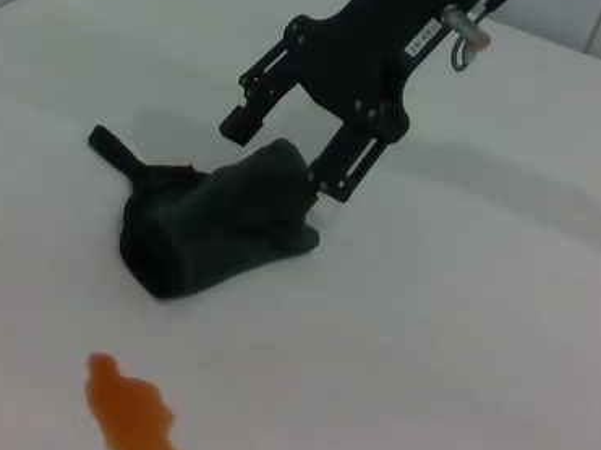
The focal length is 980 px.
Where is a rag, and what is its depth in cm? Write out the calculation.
Pixel: (219, 222)
Edges: (121, 217), (307, 165)
Size in pixels = √((307 − 121)² + (217 − 165)²) = 193 px
Actual size ≈ 10.3 cm
Depth = focal length × actual size / size in pixels = 980 × 10.3 / 193 = 52.3 cm
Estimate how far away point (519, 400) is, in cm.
47.1
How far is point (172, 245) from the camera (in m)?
0.469
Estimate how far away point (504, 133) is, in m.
0.710
